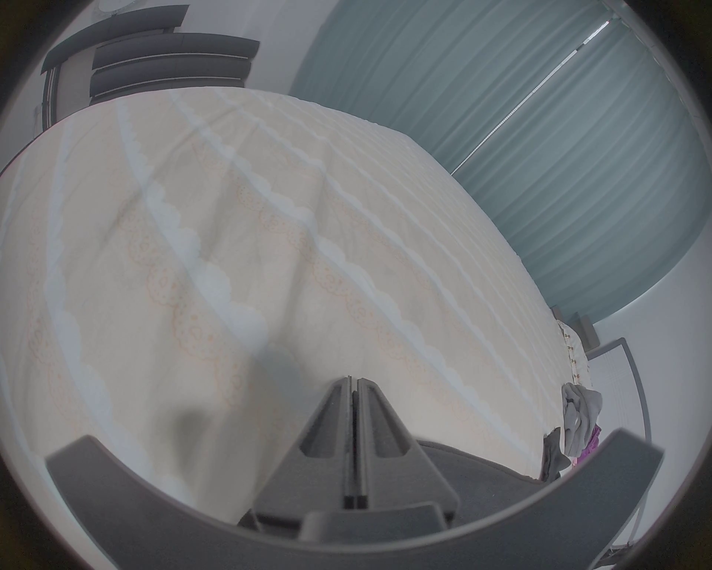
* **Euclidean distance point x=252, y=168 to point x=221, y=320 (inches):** 5
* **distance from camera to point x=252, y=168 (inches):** 5
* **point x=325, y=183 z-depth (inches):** 7
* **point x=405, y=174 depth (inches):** 13
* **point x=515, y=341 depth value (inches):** 10
